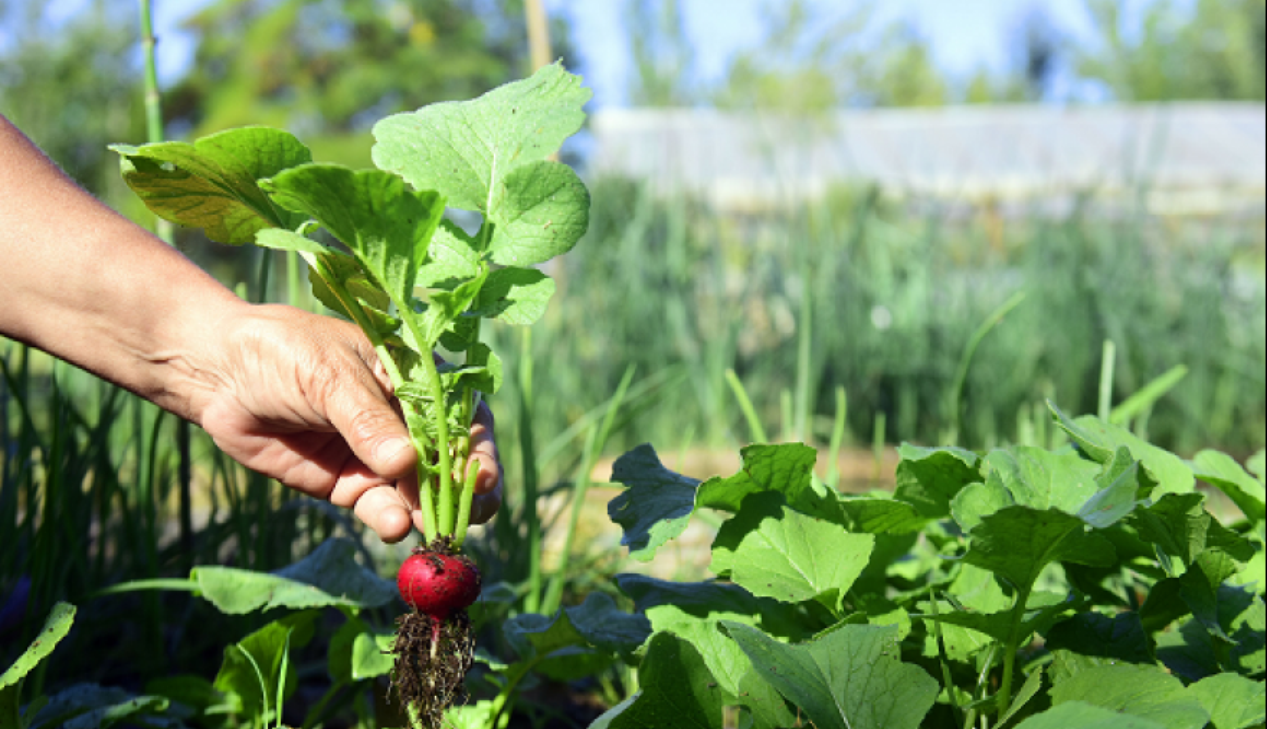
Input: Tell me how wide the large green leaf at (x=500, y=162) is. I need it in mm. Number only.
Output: 67
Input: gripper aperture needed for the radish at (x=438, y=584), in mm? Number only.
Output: 28
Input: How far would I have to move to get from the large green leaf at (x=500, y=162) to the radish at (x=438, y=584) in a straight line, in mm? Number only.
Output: 147
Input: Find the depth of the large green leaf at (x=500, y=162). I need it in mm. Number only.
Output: 416
